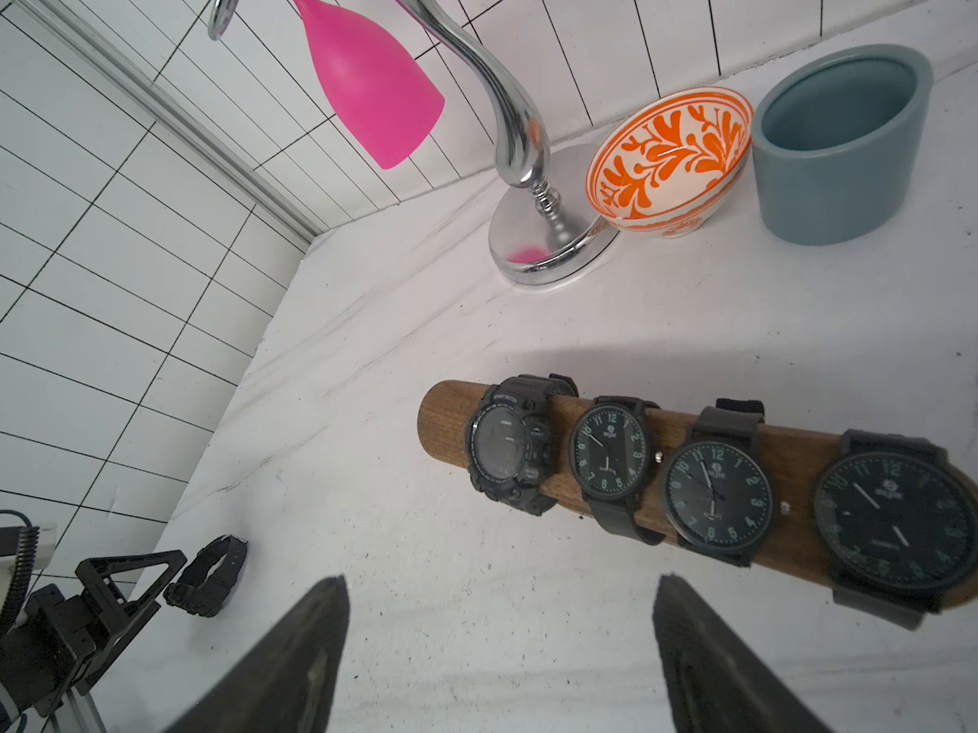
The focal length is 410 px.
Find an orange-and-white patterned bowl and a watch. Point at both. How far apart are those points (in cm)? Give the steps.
Orange-and-white patterned bowl: at (669, 164), depth: about 33.7 cm
Watch: at (510, 441), depth: about 21.3 cm
Difference across the image: about 23.4 cm
Depth difference = 33.7 - 21.3 = 12.4 cm
Total distance = sqrt(difference across the image^2 + depth difference^2) = sqrt(23.4^2 + 12.4^2) = 26.5 cm
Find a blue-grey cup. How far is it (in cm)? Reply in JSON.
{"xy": [840, 118], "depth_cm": 24.4}
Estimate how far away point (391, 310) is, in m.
0.523
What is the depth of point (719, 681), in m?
0.071
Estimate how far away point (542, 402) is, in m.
0.210
